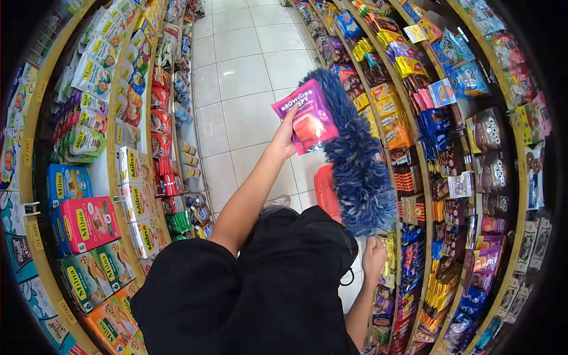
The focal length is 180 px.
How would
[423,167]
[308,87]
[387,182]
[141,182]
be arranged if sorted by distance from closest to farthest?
[387,182] < [308,87] < [141,182] < [423,167]

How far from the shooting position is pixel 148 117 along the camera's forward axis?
1.915 ft

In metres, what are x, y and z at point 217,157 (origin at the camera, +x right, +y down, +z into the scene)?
(-0.412, -0.142, 1.203)

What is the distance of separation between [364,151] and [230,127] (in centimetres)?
104.9

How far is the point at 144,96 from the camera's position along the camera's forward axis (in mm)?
576

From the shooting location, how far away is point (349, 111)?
0.366m

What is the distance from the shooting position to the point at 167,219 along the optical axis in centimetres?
72.0

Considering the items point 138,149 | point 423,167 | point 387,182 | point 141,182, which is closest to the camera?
point 387,182

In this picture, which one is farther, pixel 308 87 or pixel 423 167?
pixel 423 167

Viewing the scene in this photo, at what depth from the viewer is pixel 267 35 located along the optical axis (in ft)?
4.172

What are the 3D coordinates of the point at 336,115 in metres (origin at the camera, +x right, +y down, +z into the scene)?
(0.126, -0.133, 0.362)

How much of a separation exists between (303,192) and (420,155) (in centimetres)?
81.6

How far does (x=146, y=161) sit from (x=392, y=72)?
1.105 metres

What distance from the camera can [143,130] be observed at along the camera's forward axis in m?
0.571

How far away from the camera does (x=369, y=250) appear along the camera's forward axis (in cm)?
39.0

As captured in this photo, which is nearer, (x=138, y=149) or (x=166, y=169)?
(x=138, y=149)

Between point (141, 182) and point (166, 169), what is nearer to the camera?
point (141, 182)

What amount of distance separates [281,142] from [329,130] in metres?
0.110

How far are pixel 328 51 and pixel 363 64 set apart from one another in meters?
0.357

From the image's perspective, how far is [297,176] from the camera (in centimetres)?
126.0

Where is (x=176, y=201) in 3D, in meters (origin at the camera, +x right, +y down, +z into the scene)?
(-0.504, 0.118, 0.803)

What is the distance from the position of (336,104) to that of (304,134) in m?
0.100

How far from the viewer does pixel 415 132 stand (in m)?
0.606
